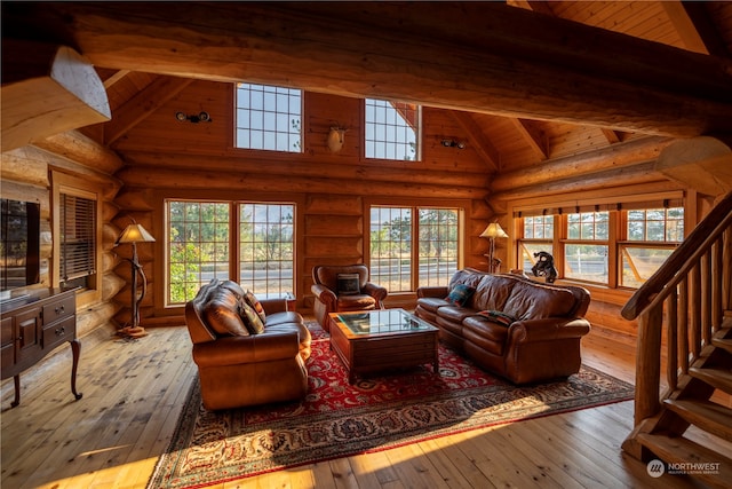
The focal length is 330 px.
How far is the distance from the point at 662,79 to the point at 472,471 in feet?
10.3

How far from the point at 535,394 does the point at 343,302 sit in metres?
2.68

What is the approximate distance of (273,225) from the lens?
6.07 m

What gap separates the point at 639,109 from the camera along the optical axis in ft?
8.33

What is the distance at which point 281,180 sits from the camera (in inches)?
231

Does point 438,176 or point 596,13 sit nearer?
point 596,13

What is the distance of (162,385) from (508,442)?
3107mm

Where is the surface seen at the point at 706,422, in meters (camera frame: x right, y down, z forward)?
(2.04, 1.06, 2.00)

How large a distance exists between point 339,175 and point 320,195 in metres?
0.50

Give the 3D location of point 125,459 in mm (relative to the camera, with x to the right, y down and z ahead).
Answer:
(-1568, 1401, 2170)

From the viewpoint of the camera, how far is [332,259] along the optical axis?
20.7 ft

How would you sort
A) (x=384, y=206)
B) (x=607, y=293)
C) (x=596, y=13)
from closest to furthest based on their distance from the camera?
1. (x=596, y=13)
2. (x=607, y=293)
3. (x=384, y=206)

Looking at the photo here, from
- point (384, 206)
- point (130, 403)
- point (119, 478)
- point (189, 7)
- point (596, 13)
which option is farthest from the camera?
point (384, 206)

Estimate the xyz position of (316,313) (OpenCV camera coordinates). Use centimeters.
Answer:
(-82, 113, 547)

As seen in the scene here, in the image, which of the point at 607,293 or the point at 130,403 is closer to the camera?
the point at 130,403

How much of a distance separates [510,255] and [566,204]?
162 centimetres

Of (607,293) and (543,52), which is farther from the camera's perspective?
(607,293)

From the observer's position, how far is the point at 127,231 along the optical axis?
466 centimetres

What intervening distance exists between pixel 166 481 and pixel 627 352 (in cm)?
505

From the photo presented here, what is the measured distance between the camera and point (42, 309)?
245cm

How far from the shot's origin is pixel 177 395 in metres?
3.03

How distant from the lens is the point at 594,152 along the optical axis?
5129 millimetres

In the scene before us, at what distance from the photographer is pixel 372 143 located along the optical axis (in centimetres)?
655
